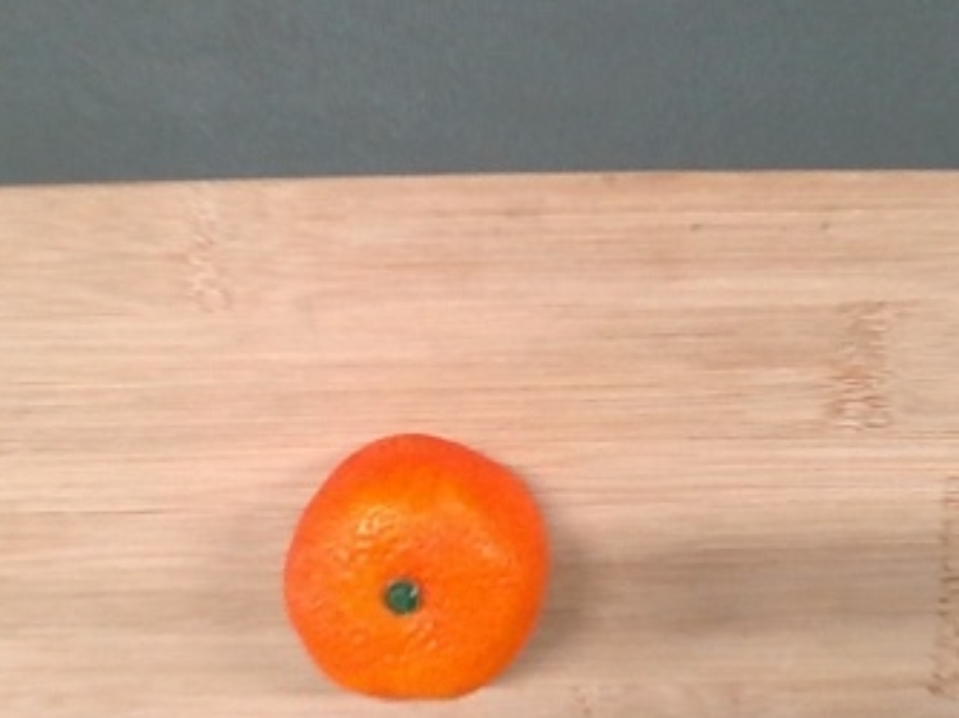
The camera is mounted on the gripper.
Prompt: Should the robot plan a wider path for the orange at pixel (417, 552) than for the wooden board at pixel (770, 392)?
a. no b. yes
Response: a. no

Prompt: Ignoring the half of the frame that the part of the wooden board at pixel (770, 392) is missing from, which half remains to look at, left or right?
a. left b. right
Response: b. right

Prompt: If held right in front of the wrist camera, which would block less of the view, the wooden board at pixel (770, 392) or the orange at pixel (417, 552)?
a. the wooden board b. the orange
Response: b. the orange

